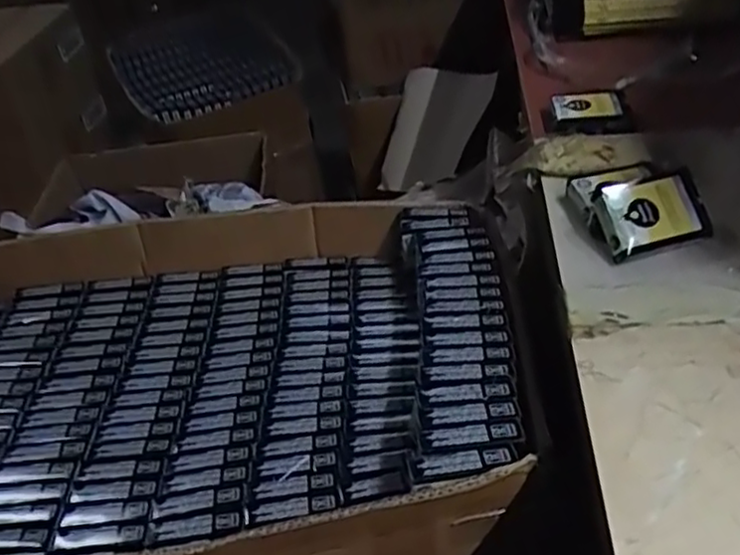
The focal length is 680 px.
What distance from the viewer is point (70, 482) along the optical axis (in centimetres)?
55.8

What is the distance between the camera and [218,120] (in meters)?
1.484

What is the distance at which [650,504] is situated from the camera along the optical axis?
0.362 metres

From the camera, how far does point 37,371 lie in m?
0.655

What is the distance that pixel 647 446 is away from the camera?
390mm

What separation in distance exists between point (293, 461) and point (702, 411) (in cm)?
30.3

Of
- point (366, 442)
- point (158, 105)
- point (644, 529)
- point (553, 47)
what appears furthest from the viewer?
point (158, 105)

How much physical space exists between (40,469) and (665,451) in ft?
1.575

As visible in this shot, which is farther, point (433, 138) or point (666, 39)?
point (433, 138)

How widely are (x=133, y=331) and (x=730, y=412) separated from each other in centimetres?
53.8

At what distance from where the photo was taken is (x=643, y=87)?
734mm

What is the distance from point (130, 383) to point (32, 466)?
10.8cm

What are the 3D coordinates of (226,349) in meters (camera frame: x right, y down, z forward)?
(-0.142, 0.071, 0.671)

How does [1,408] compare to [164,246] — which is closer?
[1,408]

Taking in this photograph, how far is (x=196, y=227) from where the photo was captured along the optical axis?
28.69 inches

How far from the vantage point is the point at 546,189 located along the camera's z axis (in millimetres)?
587

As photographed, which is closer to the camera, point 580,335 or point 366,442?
point 580,335

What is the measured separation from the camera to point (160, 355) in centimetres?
66.7

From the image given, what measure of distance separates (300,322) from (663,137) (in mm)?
392

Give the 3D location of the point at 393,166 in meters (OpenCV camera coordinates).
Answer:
(0.048, -0.230, 1.412)

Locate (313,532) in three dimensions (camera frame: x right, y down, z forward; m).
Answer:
(-0.036, 0.162, 0.432)

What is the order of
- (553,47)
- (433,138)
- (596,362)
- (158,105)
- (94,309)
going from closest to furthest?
(596,362)
(94,309)
(553,47)
(433,138)
(158,105)

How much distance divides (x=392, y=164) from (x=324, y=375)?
850 mm
